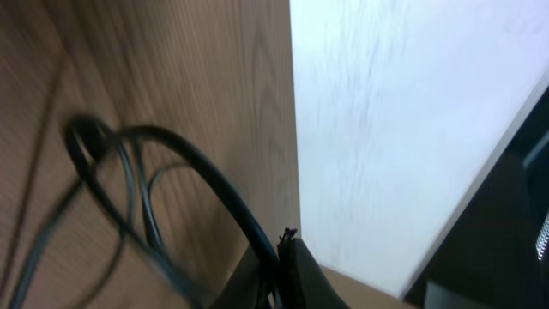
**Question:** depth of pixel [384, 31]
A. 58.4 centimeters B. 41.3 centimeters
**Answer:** B

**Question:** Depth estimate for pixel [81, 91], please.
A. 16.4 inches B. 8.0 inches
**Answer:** B

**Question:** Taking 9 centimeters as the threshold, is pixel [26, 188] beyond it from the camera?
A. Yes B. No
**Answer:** A

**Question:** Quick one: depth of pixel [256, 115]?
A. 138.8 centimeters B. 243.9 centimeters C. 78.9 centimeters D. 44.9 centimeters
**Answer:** D

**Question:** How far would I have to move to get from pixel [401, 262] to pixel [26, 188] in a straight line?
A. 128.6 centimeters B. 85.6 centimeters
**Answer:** B

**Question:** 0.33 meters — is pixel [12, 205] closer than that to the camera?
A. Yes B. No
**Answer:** A

